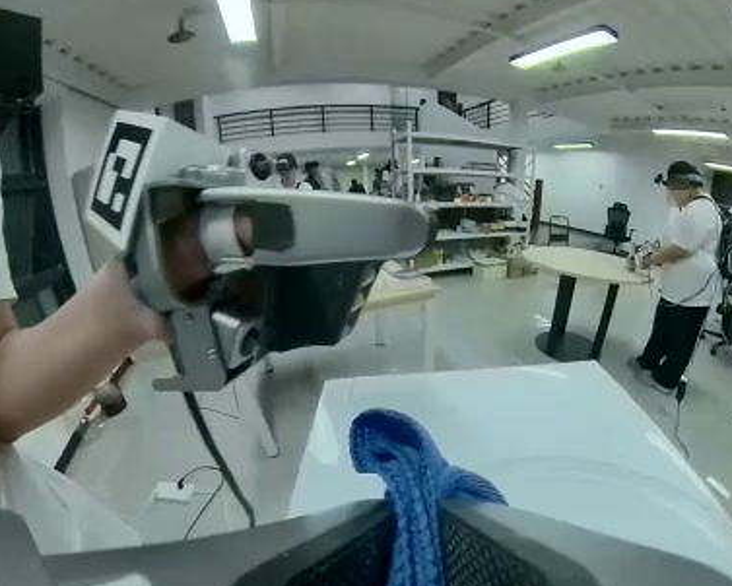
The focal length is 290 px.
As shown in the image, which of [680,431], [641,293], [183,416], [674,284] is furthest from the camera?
[641,293]

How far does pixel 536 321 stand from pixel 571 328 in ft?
1.161

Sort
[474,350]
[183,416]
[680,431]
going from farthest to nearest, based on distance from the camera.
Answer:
[474,350]
[183,416]
[680,431]

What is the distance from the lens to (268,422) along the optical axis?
1679mm

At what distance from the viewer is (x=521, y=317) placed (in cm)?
266.3

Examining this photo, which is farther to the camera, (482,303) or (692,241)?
(482,303)

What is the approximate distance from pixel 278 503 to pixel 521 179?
4.838 metres

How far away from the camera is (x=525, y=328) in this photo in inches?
95.42

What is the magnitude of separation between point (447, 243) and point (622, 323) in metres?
2.632

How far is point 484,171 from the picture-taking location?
376.2 cm

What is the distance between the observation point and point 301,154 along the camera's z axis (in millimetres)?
8413

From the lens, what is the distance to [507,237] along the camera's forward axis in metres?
4.404

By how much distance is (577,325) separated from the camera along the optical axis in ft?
7.725

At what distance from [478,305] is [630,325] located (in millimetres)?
1644

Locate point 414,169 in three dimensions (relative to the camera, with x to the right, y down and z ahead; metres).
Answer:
(0.521, -1.443, 3.351)

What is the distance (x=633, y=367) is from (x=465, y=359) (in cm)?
138.0

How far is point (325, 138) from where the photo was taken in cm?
838.8

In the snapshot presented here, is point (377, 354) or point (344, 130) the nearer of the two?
point (377, 354)

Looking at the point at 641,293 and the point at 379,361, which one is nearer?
the point at 379,361

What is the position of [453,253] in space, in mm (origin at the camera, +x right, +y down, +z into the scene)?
(1296, -630, 4336)

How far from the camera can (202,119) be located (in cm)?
668.5

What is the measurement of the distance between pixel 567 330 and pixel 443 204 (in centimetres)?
220.1

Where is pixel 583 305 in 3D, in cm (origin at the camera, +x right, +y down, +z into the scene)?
(240.7, 5.1, 272.8)
